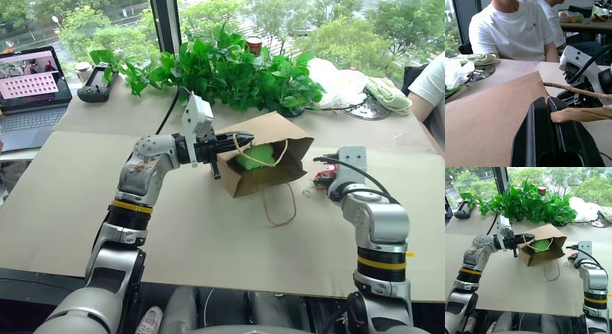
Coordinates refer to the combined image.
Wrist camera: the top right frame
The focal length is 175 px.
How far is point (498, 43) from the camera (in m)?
0.836
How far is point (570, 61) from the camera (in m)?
0.272
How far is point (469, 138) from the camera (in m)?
0.133
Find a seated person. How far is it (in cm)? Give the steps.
Location: (511, 27)
Edges: (470, 21), (550, 25)
Apparent size = √((550 - 470)² + (25 - 21)²) = 80 px
True size ≈ 40.2 cm
Distance from the camera = focal length · true size / apparent size = 175 · 40.2 / 80 = 87.9 cm
